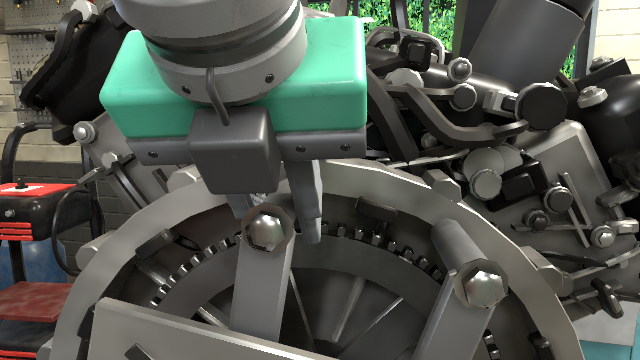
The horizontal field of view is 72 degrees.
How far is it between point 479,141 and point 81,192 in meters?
1.412

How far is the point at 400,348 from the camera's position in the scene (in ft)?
1.243

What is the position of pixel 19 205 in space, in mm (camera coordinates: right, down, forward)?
(-892, 76, 1301)

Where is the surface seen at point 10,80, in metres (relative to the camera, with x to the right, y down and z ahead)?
(-1.957, -0.629, 2.772)

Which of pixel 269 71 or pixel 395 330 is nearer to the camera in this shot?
pixel 269 71

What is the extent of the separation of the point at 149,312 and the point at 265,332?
0.067 meters

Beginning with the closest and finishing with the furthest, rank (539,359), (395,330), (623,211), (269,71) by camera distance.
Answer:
(269,71) < (539,359) < (395,330) < (623,211)

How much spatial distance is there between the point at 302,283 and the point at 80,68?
0.930ft

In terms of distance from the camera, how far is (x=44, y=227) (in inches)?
51.90

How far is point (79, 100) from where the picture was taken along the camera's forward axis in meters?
0.409

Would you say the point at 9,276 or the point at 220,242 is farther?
the point at 9,276

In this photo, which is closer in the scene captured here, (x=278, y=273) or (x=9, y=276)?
(x=278, y=273)

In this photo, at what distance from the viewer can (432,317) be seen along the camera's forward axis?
0.250 metres

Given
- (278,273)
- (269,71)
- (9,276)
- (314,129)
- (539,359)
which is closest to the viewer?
(269,71)

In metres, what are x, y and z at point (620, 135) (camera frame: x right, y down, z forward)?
(0.259, -0.038, 0.377)

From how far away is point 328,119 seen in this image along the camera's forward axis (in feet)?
0.607

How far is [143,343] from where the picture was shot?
250 millimetres

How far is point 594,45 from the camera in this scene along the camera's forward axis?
191.4 centimetres

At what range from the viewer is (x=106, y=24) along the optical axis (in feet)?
1.289

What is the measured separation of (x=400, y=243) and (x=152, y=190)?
0.240 metres

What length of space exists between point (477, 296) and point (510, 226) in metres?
0.197

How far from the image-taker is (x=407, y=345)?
1.239ft

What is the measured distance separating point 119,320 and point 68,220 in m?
1.362
